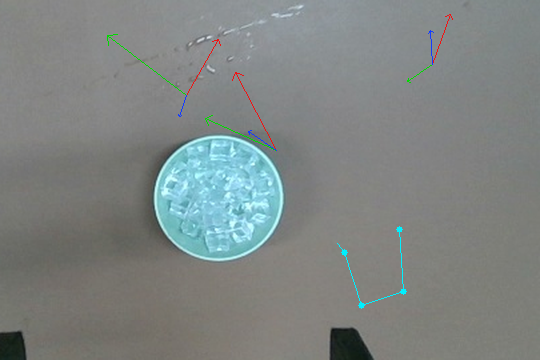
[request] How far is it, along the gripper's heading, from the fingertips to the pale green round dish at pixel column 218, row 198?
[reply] About 39.2 cm
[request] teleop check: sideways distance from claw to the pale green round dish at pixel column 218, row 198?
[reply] 2.1 cm right
